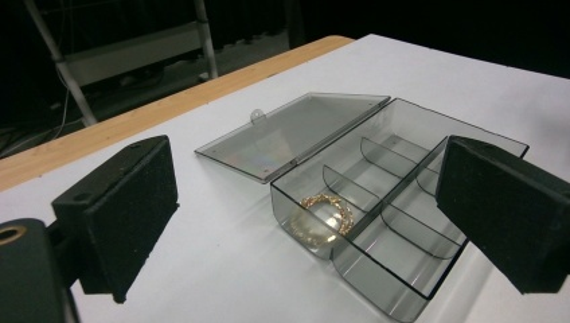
> What's the camera depth reading for the spot at (464, 133)? In mm, please.
The spot at (464, 133) sits about 274mm away.
> Range to the spot at (19, 108)? In mm, please.
The spot at (19, 108) sits about 1373mm away.
> From the camera, how far is the spot at (27, 89)? In mm, please.
It's 1356mm away.
> How far from the spot at (418, 302) is the spot at (464, 133)? In mm, please.
Roughly 185mm.
> How much distance separates the camera from the spot at (47, 190)? In mm, please.
287mm, roughly.
> Which has the larger distance to the camera, the spot at (387, 276) or the spot at (428, 132)?
It would be the spot at (428, 132).
> Could you estimate how far the spot at (418, 302) is from the camera? In mm, please.
Depth: 154mm.
